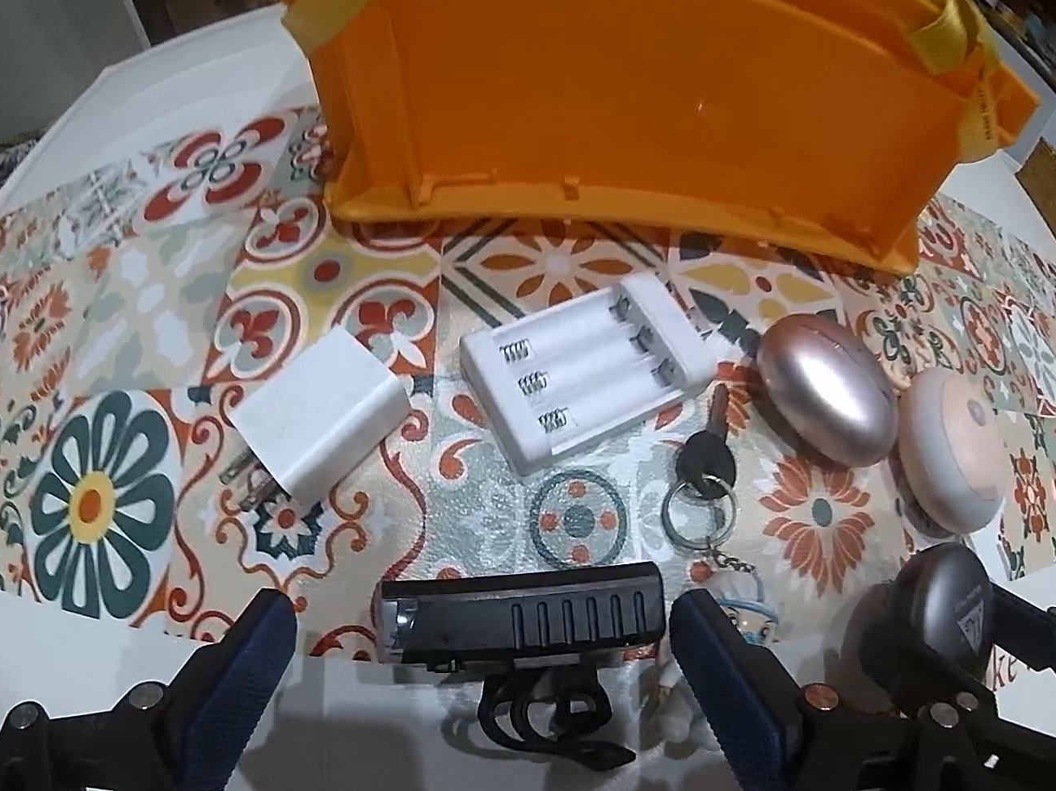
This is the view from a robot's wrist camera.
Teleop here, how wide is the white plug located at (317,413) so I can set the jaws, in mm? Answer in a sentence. A grasp on the white plug located at (317,413) requires a jaw opening of about 45 millimetres.
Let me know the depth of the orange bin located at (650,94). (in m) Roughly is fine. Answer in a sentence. The orange bin located at (650,94) is at a depth of 0.13 metres.
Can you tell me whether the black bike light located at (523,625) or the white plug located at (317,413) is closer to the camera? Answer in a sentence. Between the black bike light located at (523,625) and the white plug located at (317,413), the one more in the foreground is the black bike light.
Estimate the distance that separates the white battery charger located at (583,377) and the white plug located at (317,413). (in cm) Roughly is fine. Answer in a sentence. As the crow flies, the white battery charger located at (583,377) to the white plug located at (317,413) is 8 centimetres.
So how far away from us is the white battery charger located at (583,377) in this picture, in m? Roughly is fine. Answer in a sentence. The camera sees the white battery charger located at (583,377) at a depth of 0.16 metres.
